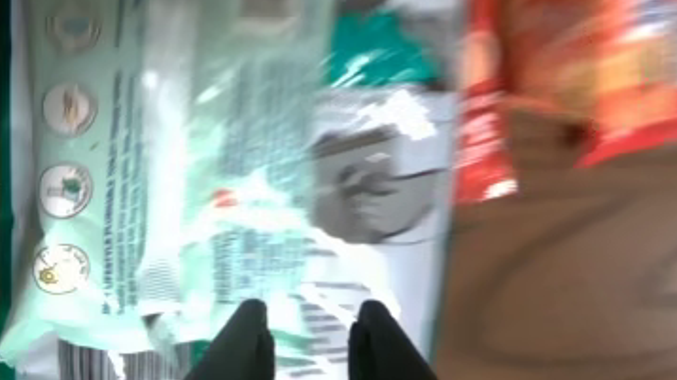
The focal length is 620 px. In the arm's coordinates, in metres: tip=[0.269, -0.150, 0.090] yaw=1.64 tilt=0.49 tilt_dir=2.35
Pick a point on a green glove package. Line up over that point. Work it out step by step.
Green glove package: pixel (227, 152)
Spot straight below the gripper: (205, 214)
Gap right in the image ~ 0.005 m
Gap up in the image ~ 0.016 m
Image right, in the arm's axes = (cos(yaw), sin(yaw)) = (cos(1.64), sin(1.64)) = (-0.069, 0.998)
Image up, in the arm's axes = (-sin(yaw), cos(yaw)) = (-0.998, -0.069)
Move = gap right * image right + gap up * image up = 0.005 * (-0.069, 0.998) + 0.016 * (-0.998, -0.069) = (-0.016, 0.004) m
Target = tip + move = (0.269, -0.150) + (-0.016, 0.004) = (0.253, -0.146) m
Length of the move = sqrt((-0.016)**2 + 0.004**2) = 0.016 m
Lined up before the move (within 0.02 m)? 0.016 < 0.02, so yes
